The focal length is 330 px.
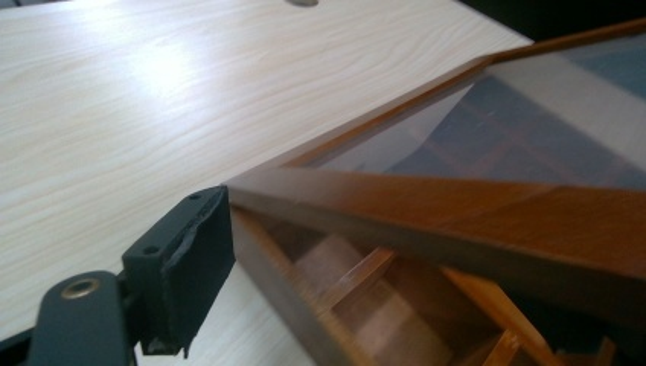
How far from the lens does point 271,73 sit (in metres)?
0.322

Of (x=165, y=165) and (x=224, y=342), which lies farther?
(x=165, y=165)

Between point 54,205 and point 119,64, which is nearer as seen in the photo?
point 54,205

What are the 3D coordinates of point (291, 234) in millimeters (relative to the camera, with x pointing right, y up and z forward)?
(-20, -32, 212)

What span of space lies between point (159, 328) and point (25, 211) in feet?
0.640

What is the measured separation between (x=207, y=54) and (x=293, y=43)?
0.094m

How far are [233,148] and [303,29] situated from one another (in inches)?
8.22

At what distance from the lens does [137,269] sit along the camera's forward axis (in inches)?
2.44

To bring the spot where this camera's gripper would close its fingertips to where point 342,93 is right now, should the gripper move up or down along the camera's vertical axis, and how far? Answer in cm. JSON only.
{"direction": "up", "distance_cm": 9.5}

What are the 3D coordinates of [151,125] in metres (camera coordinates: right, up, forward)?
(-0.132, 0.044, 0.254)

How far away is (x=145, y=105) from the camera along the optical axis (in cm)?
26.6

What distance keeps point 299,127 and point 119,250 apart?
0.160 m

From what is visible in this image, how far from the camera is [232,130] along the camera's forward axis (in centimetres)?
26.6

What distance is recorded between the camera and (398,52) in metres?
0.395

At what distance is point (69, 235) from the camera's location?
0.626 ft

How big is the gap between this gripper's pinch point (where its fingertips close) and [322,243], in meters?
0.104

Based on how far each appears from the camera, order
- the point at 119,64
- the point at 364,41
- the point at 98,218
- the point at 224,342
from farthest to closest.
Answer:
the point at 364,41, the point at 119,64, the point at 98,218, the point at 224,342

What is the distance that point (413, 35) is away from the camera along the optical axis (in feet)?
1.410

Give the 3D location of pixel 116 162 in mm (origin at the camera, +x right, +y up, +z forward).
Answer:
(-143, 14, 228)

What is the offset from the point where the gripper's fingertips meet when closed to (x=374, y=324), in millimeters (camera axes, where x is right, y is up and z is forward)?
(19, -73, 74)

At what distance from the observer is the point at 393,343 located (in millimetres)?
183

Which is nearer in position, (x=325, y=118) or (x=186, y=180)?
(x=186, y=180)

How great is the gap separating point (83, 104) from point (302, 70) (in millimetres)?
191

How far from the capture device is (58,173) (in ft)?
0.703

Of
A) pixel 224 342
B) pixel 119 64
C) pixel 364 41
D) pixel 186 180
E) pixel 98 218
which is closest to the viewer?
pixel 224 342

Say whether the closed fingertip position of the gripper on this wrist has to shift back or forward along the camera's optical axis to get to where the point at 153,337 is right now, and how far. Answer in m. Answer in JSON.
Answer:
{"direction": "back", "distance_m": 0.048}

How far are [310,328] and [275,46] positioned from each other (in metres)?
0.299
